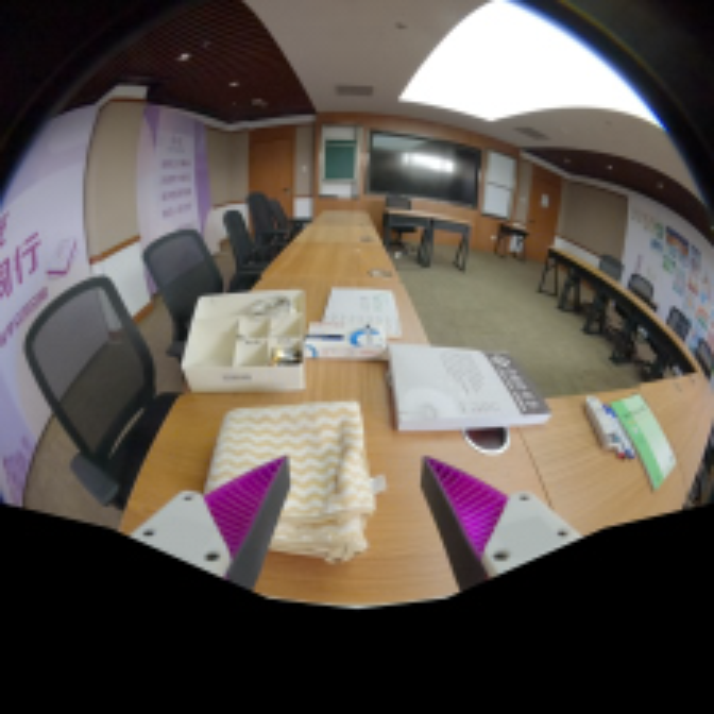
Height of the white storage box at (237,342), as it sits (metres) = 0.108
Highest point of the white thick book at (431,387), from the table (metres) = 0.027
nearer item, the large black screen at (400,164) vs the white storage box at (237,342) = white storage box
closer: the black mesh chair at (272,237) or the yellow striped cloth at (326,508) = yellow striped cloth
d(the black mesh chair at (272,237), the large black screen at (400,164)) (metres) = 3.755
